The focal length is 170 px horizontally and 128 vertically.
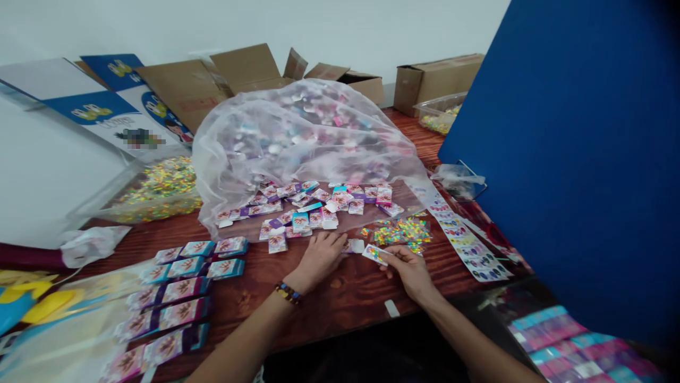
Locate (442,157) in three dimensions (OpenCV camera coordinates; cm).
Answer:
(34.6, -15.4, 58.4)

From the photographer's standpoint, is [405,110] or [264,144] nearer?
[264,144]

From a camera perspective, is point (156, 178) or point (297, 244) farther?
point (156, 178)

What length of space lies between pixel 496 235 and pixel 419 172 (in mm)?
279

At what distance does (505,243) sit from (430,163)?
0.387m

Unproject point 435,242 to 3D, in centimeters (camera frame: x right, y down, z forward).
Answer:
(22.0, 16.5, 40.0)

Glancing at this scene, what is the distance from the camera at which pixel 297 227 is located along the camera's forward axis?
0.430m

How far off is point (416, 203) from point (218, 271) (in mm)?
541

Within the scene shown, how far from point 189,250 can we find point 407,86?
48.05 inches

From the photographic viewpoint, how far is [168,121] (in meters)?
0.720

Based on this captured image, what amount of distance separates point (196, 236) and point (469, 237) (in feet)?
2.446

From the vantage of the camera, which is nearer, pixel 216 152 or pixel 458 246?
pixel 458 246

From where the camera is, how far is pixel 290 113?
0.632 metres

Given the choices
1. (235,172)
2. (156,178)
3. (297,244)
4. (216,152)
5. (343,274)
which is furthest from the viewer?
(156,178)

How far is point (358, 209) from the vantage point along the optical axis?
475 mm

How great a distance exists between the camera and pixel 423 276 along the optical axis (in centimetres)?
29.1

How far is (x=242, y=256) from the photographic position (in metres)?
0.417

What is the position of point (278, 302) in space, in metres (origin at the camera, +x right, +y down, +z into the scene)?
(-0.102, 0.233, 0.260)

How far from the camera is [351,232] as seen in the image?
17.39 inches

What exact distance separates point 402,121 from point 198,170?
94.3 cm

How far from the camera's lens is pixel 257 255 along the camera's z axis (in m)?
0.426

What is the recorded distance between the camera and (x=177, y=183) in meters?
0.640

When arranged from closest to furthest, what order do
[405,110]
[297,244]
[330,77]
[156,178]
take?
[297,244] → [156,178] → [330,77] → [405,110]
